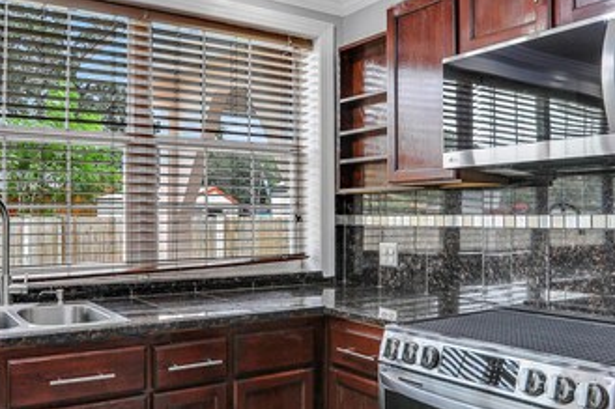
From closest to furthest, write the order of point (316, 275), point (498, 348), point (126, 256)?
1. point (498, 348)
2. point (126, 256)
3. point (316, 275)

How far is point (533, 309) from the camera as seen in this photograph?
8.20ft

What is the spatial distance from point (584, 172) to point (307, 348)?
1.25 m

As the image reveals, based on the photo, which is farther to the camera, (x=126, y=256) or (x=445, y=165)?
(x=126, y=256)

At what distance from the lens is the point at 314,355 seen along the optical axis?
8.39 feet

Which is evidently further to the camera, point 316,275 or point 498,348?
point 316,275

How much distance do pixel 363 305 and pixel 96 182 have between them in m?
1.31

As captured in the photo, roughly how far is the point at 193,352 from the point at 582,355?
127 cm

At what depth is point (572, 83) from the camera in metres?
1.98

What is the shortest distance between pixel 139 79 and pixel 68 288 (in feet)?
3.37

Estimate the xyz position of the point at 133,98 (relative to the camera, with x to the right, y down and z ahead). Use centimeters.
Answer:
(-82, -50, 287)

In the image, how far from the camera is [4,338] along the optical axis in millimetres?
1856

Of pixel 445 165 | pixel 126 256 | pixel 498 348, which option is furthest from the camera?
pixel 126 256

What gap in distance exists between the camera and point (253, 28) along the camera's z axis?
3.25 m

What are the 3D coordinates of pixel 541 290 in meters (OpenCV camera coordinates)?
(0.92, 0.34, 2.54)

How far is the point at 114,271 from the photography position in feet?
9.06

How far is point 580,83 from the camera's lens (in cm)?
196

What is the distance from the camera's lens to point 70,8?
269 centimetres

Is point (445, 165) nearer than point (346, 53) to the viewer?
Yes

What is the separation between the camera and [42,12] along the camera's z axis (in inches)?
104

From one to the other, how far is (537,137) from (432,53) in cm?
71

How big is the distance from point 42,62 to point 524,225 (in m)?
2.16

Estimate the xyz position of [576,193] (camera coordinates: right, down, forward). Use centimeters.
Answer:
(101, -4, 245)
